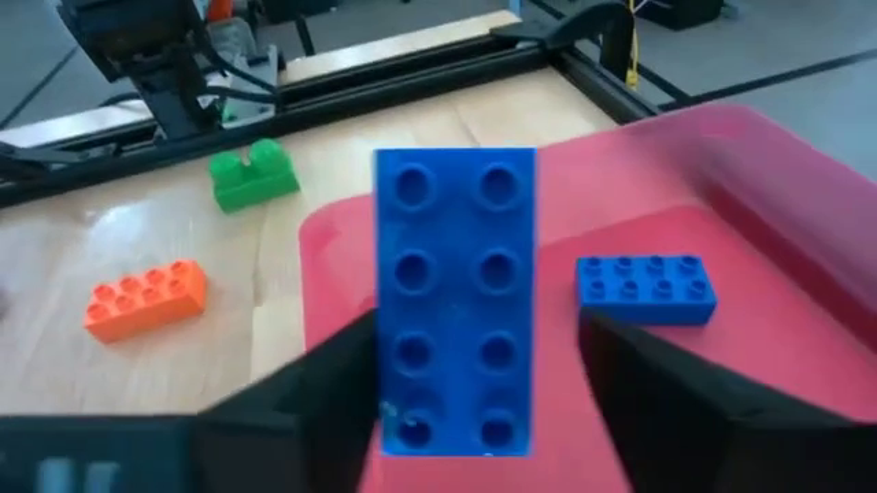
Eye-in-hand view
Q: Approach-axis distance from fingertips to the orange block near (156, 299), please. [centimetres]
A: About 14.5 cm
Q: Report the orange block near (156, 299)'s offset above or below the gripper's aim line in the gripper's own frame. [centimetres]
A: 6.7 cm down
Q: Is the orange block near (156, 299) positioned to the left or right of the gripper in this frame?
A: Left
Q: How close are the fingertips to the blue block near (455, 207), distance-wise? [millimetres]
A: About 37 mm
